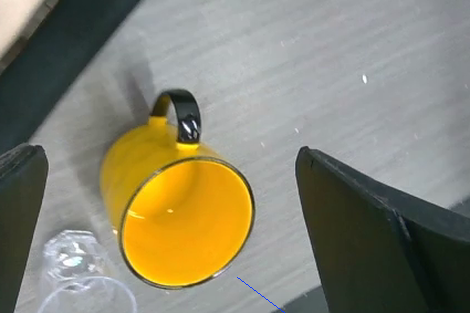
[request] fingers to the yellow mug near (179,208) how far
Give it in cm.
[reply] 20.7
